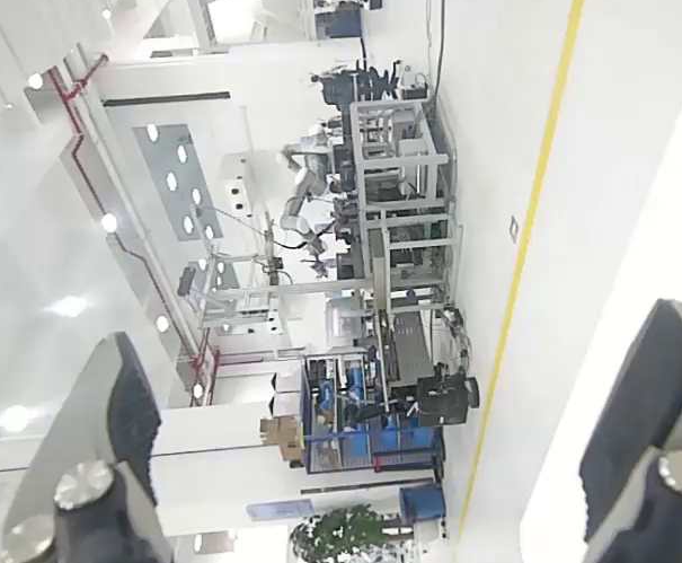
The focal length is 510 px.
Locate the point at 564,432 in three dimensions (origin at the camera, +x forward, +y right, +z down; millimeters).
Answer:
(577, 271, 183)

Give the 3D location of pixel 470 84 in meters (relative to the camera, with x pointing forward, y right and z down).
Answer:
(3.474, 0.921, -1.367)

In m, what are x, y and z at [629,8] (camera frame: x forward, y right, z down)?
(1.539, 0.914, -0.855)

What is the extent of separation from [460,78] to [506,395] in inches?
92.07

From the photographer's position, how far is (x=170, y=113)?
264.42 inches

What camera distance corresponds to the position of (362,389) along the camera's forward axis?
506.3cm

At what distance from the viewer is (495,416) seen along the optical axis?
3.48 metres

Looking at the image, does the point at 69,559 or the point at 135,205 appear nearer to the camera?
the point at 69,559

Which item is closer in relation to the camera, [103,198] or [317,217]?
[317,217]

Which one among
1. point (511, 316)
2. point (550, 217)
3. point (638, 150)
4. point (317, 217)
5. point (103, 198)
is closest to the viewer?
point (638, 150)

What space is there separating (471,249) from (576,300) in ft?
6.05

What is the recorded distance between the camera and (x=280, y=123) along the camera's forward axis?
6687 millimetres

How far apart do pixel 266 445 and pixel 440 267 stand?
271.3cm

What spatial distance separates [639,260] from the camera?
38.6 centimetres

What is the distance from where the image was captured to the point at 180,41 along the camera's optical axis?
6985 mm

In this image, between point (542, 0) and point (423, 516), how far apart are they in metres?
4.97

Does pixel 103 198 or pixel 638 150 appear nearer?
pixel 638 150

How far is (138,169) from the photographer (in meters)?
6.87

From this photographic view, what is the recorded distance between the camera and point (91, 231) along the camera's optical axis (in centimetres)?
631.8

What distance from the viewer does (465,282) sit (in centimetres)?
419.8

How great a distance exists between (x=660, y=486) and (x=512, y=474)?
3465 millimetres

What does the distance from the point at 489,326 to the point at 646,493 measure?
3609 mm

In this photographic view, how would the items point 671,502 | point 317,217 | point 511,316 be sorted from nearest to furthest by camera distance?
point 671,502 < point 511,316 < point 317,217
